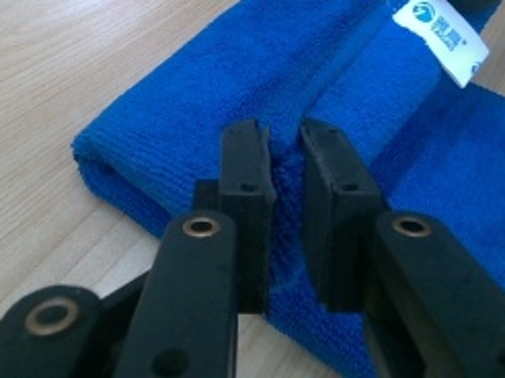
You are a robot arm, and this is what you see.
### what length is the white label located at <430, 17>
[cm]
About 3.3 centimetres.

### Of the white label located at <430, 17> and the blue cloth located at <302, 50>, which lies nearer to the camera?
The white label.

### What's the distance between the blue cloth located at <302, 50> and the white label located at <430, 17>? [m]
About 0.054 metres.

